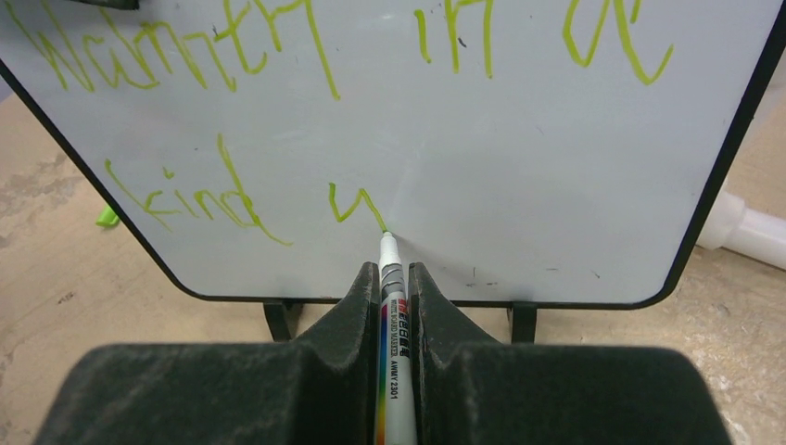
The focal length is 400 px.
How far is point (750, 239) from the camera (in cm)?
22.1
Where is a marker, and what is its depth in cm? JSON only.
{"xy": [397, 402], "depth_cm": 8.9}
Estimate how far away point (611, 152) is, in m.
0.146
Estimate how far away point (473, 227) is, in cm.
18.1
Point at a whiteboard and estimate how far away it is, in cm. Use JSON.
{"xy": [506, 184], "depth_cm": 16.3}
